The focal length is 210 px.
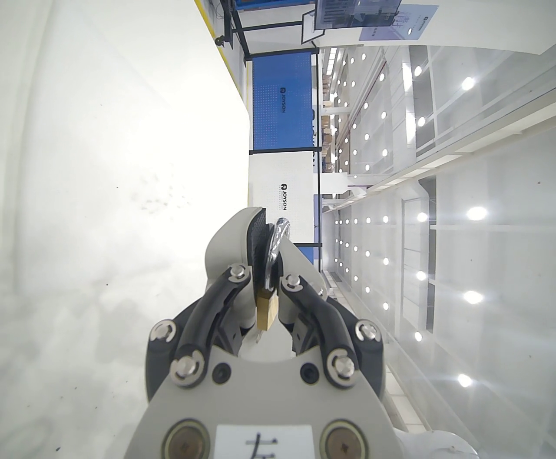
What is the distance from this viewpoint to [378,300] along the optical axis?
7853 millimetres

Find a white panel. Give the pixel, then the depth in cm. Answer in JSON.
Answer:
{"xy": [283, 191], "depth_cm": 311.0}

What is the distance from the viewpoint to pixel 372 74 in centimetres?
670.2

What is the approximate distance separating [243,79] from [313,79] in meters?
1.070

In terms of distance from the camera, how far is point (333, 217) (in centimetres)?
925.8

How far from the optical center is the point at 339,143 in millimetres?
8287

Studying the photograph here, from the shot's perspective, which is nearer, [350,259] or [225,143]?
[225,143]

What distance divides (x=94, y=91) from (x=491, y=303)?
7.279 meters

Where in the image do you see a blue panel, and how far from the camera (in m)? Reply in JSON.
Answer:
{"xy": [283, 109], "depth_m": 3.083}

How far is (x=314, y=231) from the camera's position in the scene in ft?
10.144

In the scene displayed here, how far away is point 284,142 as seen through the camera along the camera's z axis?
3.101 metres

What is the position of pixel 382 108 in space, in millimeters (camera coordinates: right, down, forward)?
(3679, -3986, 6672)

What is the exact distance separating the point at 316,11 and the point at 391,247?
23.751ft

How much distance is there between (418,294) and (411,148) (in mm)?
4494

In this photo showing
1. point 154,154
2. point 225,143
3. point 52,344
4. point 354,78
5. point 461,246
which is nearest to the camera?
point 52,344

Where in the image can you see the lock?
(267, 312)

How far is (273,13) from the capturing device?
2.457 metres

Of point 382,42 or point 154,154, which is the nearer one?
point 154,154

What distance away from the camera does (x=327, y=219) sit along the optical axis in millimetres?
9351

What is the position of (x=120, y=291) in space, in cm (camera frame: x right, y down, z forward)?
(-14.8, 6.2, 20.0)
